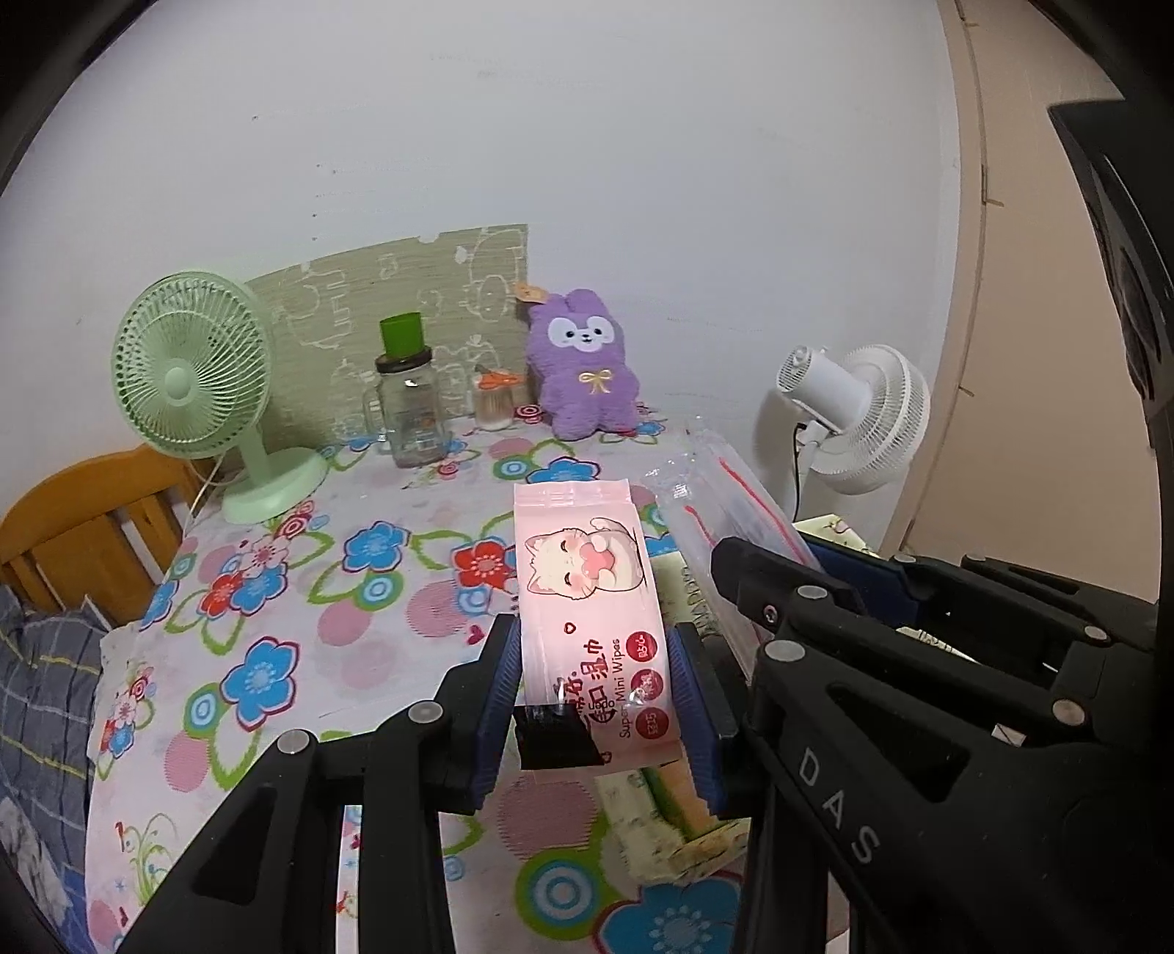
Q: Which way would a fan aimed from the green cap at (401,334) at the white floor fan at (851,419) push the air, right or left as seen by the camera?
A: right
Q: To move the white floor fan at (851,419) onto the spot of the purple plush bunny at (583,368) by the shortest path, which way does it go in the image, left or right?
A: left
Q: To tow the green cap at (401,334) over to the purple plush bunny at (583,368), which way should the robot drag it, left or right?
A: right
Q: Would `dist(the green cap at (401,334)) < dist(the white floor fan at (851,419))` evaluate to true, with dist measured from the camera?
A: yes
